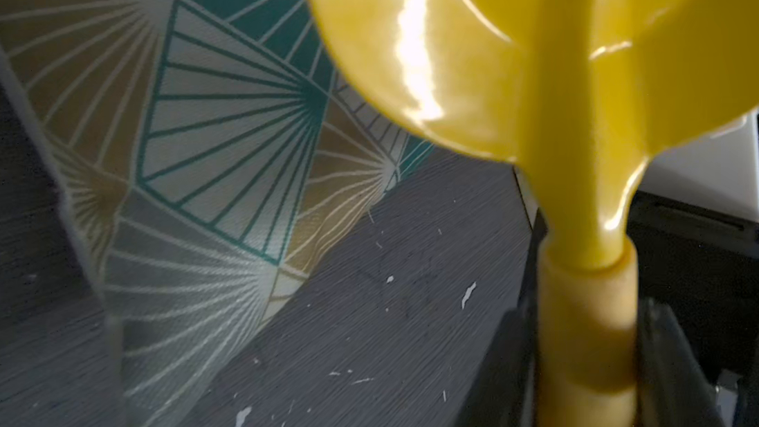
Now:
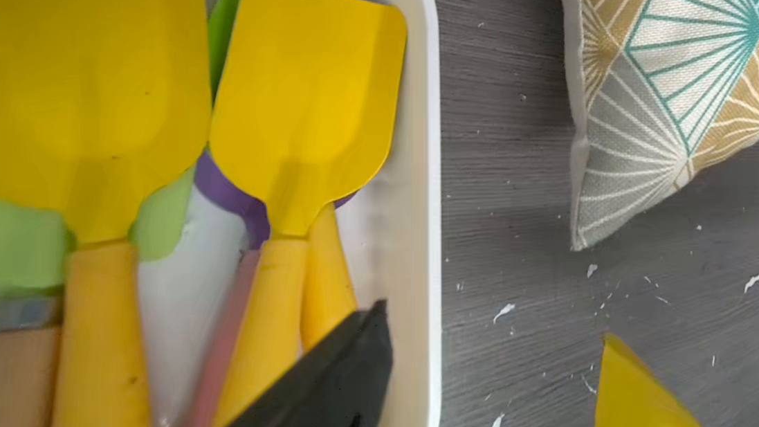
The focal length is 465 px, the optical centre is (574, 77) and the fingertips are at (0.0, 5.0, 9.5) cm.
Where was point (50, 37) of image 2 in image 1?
out of view
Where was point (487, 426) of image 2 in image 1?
out of view
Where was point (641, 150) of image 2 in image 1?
[195, 296]
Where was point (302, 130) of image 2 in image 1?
out of view
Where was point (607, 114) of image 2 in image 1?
[130, 275]
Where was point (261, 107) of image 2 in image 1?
out of view
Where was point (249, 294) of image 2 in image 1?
out of view
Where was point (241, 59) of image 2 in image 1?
out of view
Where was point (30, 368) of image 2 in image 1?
out of view
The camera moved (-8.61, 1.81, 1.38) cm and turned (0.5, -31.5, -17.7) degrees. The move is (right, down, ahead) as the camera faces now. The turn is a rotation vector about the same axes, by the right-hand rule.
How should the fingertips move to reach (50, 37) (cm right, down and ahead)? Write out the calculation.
Same point in image 1: out of view, so can't triangulate
Estimated depth ≈ 15.7 cm
Right of the camera = (x - centre x) × depth / focal length = (50 - 574) × 15.7 / 465 = -17.7 cm
Down from the camera = (y - centre y) × depth / focal length = (37 - 77) × 15.7 / 465 = -1.4 cm
From the fingertips = (right, down, depth) - fingertips = (-17.7, -1.4, 15.7) - (0.0, 5.0, 9.5) = (-17.7, -6.4, 6.2) cm
Between the fingers? no
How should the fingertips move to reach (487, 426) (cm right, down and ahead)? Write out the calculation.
Same point in image 1: out of view, so can't triangulate
Estimated depth ≈ 27.3 cm
Right of the camera ≈ -5.2 cm
Down from the camera ≈ 19.3 cm
From the fingertips = (right, down, depth) - fingertips = (-5.2, 19.3, 27.3) - (0.0, 5.0, 9.5) = (-5.2, 14.3, 17.8) cm
Between the fingers? no
